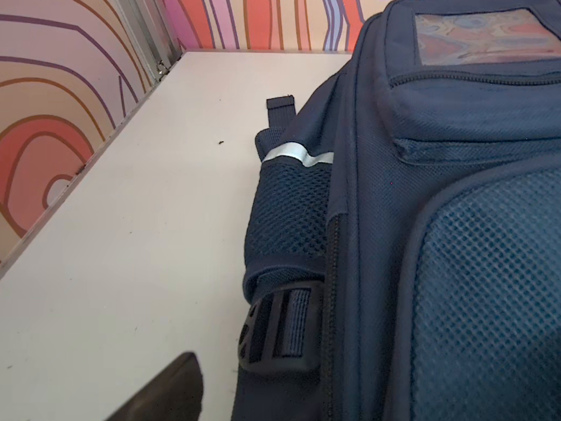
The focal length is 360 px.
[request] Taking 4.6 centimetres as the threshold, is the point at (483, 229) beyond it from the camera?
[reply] Yep.
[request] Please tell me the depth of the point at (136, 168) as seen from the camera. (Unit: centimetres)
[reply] 32.9 centimetres.
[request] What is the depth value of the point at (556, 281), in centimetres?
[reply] 7.8 centimetres.
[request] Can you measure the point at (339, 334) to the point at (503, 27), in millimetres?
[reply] 165 millimetres.
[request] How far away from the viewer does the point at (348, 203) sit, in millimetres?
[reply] 136 millimetres.
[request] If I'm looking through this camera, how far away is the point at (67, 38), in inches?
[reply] 15.3 inches.
